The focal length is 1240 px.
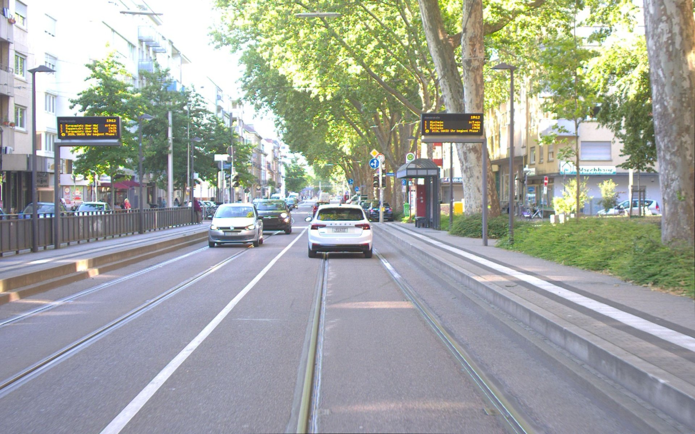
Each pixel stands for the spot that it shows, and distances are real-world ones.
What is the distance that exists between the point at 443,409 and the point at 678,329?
11.3 feet

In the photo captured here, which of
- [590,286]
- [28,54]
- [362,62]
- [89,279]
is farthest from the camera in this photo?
[362,62]

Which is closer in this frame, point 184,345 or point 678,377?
point 678,377

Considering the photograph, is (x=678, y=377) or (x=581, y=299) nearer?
(x=678, y=377)

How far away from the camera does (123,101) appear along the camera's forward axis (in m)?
70.0

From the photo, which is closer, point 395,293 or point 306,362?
point 306,362

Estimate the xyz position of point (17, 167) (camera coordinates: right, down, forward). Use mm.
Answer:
(-15895, -2150, 60181)

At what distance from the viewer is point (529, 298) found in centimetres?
1506

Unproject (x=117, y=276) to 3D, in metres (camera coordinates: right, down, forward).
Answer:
(-4.60, 1.27, 25.01)

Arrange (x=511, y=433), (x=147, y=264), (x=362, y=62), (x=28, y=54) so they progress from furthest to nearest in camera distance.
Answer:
1. (x=362, y=62)
2. (x=28, y=54)
3. (x=147, y=264)
4. (x=511, y=433)

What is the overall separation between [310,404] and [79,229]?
26.6 m

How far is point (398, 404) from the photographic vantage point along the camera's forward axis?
9.28 metres

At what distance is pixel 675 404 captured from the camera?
7801 mm

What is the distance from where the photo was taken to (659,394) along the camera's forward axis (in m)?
8.24

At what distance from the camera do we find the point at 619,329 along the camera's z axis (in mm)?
11463

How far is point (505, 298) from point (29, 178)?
5257 centimetres

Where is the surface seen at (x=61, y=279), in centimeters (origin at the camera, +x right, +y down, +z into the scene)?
(-499, 117, 2185)

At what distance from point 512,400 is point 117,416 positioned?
301 centimetres

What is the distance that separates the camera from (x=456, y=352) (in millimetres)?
12591

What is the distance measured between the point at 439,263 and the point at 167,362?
50.7 ft

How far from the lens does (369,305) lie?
1822 cm

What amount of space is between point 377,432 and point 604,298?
289 inches

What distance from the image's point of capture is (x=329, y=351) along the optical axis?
42.0 feet
